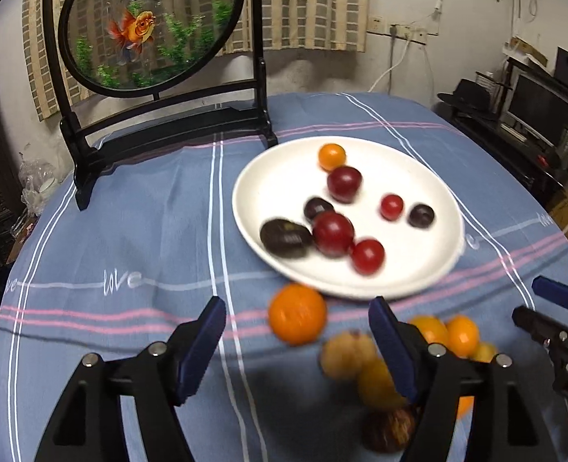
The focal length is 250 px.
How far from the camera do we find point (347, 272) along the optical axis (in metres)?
0.22

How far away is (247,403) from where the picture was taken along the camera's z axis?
0.15m

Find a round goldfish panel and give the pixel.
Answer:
(149, 32)

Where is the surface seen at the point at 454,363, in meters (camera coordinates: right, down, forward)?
(0.055, 0.043, 0.059)

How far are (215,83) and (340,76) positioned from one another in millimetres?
536

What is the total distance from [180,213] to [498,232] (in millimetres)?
404

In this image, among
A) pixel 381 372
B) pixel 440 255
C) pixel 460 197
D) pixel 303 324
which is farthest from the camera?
pixel 460 197

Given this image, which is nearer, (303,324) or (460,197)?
(303,324)

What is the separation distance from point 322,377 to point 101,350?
0.20 metres

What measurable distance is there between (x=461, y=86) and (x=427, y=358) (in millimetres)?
1312

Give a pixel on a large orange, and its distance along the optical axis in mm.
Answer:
[296, 314], 167 mm

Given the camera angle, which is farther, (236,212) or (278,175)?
(278,175)

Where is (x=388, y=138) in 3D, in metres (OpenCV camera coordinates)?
(0.178, -0.161, 0.385)

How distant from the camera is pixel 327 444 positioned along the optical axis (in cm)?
12.6

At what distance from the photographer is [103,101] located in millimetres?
771

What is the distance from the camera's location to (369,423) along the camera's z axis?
126mm

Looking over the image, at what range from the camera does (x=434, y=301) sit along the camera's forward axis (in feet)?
0.63

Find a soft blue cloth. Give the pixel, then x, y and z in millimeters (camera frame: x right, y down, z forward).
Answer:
[141, 228], at (-174, -3, 271)

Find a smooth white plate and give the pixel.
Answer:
(427, 269)

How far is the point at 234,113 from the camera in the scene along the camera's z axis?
1.256ft

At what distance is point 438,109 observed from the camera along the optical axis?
107.0 centimetres
